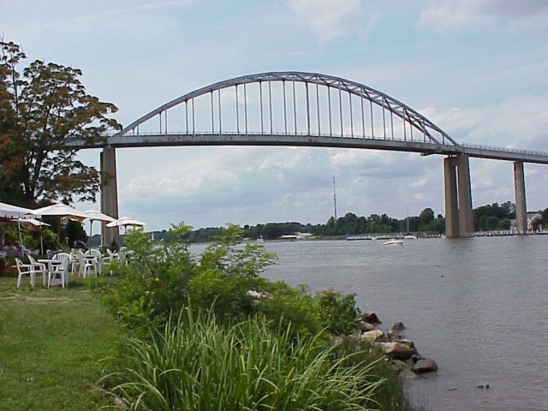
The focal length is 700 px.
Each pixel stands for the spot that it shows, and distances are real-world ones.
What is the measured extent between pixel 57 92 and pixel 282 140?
3902 cm

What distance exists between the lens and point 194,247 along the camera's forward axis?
6.99 metres

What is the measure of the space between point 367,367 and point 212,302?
1508mm

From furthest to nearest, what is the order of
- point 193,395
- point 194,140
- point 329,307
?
1. point 194,140
2. point 329,307
3. point 193,395

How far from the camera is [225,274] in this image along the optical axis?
6.70 meters

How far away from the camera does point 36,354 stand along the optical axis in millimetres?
6746

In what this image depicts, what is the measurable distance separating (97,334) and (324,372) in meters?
3.82

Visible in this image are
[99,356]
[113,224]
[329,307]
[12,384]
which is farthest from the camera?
[113,224]

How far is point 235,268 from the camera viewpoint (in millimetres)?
6816

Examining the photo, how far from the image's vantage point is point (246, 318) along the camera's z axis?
21.0 ft

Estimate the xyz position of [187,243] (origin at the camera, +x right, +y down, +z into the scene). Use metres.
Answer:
(-0.85, 0.37, 6.86)

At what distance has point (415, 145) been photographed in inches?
2997

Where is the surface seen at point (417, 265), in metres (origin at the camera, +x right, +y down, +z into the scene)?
(8.21, 3.40, 40.19)

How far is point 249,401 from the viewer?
13.6 ft

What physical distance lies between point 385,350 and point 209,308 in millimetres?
5104

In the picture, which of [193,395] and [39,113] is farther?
[39,113]

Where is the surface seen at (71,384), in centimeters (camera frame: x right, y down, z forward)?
(-166, 147, 577)

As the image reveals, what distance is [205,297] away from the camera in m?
6.29

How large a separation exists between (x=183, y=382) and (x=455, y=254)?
156 ft

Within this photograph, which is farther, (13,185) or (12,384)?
(13,185)

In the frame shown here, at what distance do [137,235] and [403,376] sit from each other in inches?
187

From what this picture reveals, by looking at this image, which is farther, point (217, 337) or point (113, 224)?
point (113, 224)

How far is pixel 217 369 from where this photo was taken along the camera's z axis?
4.41 m
